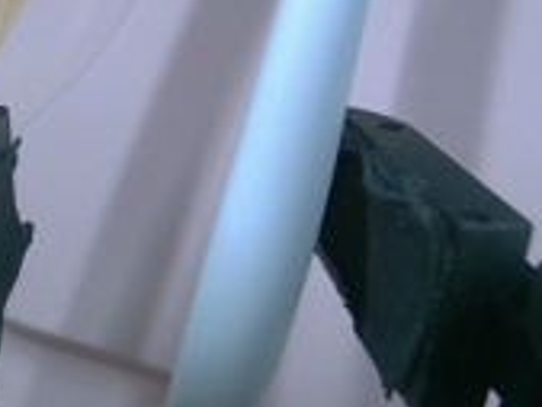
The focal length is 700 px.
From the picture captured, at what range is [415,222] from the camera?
90 mm

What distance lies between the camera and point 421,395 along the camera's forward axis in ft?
0.29

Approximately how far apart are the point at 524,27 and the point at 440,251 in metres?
0.14

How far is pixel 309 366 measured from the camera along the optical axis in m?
0.14

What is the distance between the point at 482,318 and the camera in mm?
87

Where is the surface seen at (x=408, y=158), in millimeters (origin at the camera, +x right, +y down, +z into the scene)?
(18, -6, 98)

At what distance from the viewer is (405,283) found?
9.1 cm

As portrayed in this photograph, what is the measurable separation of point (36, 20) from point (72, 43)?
0.54 inches

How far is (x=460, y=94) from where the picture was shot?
19.6 centimetres

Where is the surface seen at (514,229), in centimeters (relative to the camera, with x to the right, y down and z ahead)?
(2.6, 0.3, 8.4)

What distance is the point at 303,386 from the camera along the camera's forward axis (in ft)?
0.47

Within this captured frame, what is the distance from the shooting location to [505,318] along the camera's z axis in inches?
3.38

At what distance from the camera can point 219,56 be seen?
0.18m

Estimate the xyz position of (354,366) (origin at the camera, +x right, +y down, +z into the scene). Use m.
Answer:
(0.015, 0.031, 0.141)
